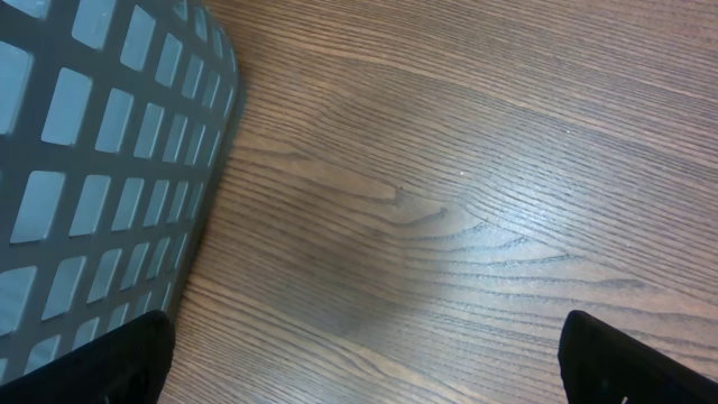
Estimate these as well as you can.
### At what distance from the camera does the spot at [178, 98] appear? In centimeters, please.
about 18.9 cm

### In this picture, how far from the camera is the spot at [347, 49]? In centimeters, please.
about 28.5 cm

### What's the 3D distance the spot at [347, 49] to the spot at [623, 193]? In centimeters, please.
about 23.2 cm

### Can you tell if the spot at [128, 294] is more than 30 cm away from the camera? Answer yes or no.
no

